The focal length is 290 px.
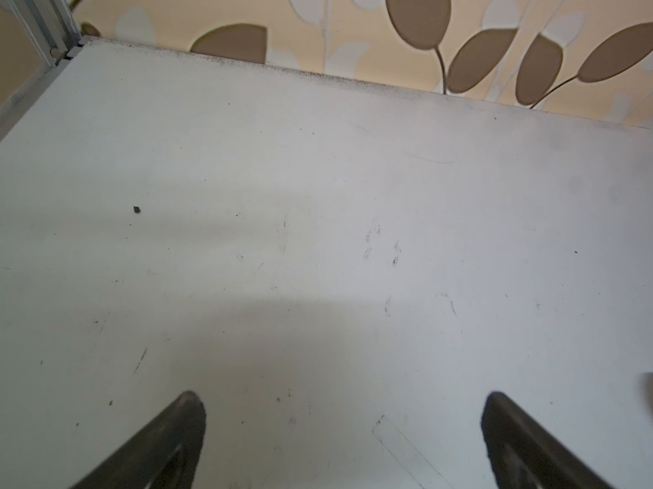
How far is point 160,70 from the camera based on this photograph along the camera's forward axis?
333mm

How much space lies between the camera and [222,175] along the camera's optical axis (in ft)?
0.85

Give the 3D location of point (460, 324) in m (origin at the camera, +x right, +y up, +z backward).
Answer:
(0.103, -0.057, -0.211)

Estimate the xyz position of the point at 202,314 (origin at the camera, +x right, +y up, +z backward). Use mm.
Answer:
(-80, -43, -192)

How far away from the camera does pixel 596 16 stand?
36.8cm

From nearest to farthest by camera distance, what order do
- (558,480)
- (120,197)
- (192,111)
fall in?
(558,480) → (120,197) → (192,111)

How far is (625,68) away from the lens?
41.8cm

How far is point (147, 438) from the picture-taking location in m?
0.07

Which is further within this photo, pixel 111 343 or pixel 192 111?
pixel 192 111

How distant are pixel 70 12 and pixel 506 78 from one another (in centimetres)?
58.9

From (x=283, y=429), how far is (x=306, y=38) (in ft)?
1.38

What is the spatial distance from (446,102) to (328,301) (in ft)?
1.12

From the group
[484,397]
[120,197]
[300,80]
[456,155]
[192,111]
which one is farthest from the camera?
[300,80]

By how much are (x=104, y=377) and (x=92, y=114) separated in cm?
23.3

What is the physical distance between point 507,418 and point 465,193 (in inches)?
10.19

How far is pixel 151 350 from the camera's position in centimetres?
17.6

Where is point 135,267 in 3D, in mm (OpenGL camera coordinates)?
(-129, -15, -203)

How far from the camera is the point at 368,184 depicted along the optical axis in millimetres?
282

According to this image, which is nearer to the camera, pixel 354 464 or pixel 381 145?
pixel 354 464

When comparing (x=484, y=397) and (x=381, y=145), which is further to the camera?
(x=381, y=145)

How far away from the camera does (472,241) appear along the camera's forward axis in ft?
0.85

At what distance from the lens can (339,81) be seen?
38.2 centimetres

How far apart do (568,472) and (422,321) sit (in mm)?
150
